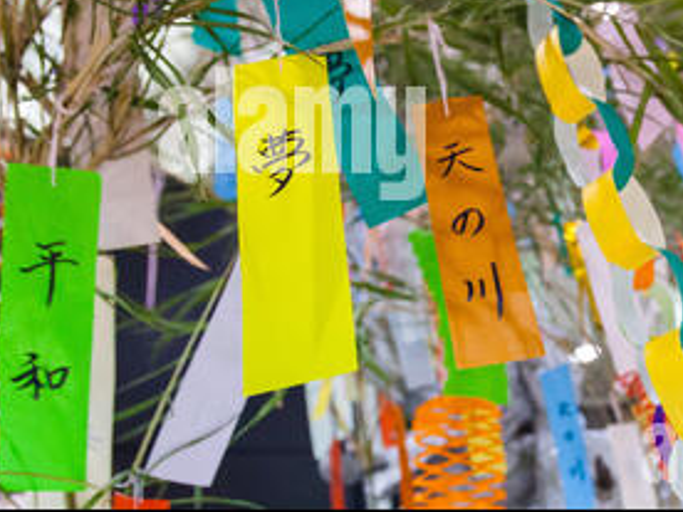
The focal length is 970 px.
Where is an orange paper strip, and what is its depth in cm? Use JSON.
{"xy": [476, 238], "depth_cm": 57.7}
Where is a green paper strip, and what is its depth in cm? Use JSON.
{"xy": [45, 327], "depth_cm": 51.6}
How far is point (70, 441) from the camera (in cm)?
49.9
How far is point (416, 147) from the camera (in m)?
0.595
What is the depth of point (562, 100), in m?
0.568
